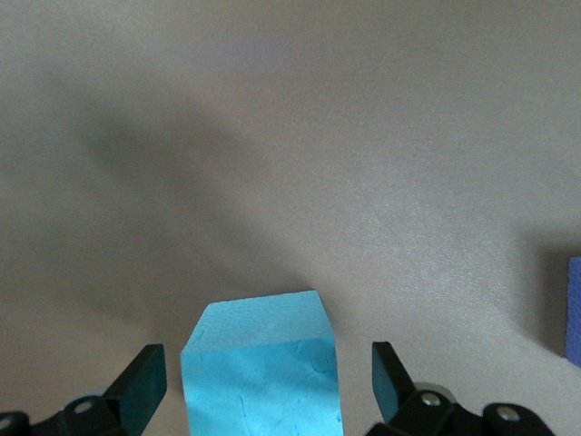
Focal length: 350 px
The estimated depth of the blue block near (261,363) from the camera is 133 mm.
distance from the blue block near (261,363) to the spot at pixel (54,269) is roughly 129 mm
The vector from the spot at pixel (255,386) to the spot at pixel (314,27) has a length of 172 mm.
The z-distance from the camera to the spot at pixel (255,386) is 133 mm.
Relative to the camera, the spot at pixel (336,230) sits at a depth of 189 mm.
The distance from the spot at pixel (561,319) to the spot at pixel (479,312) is 48 mm.
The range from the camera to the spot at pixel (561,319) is 197 mm.
